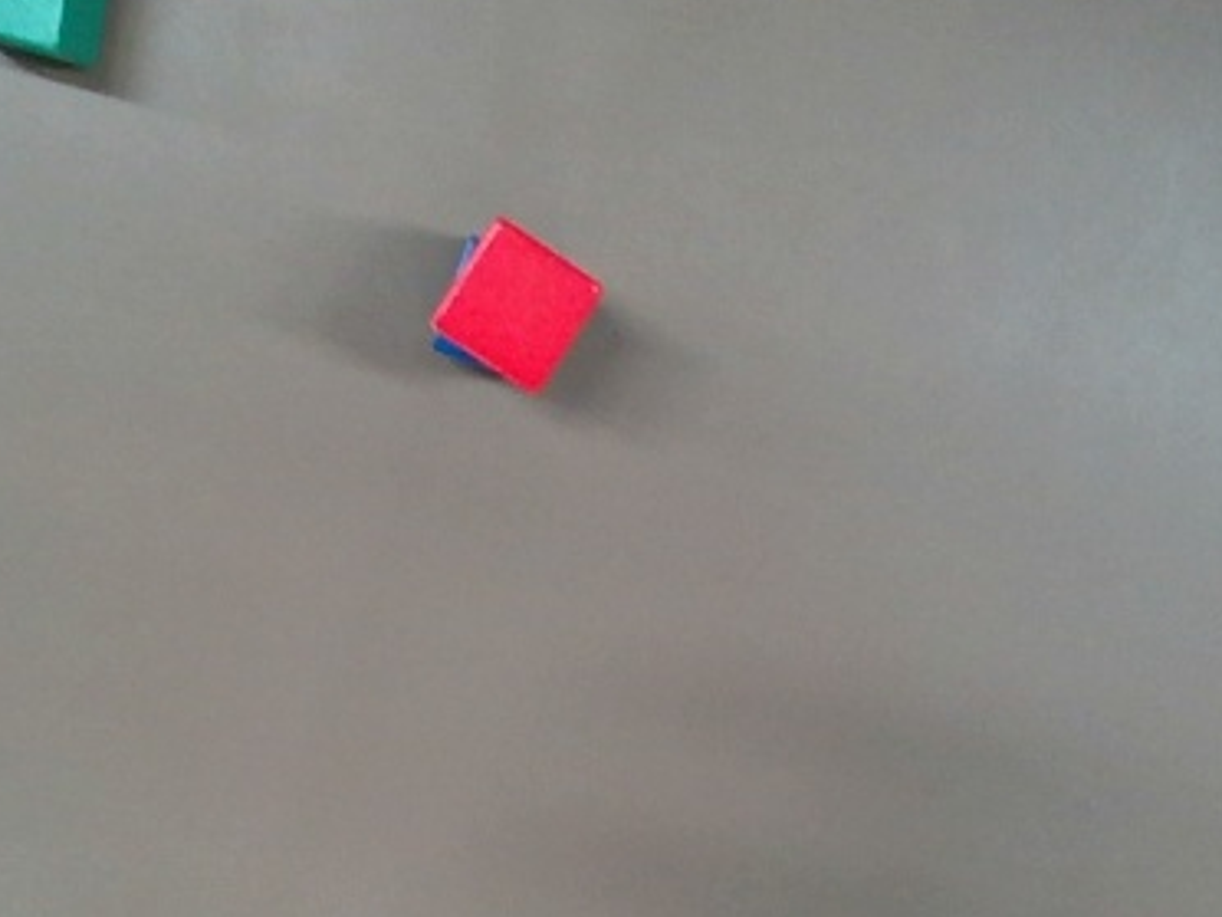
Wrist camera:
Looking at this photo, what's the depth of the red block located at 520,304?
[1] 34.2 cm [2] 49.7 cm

[2]

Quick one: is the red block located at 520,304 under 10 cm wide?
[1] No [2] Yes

[2]

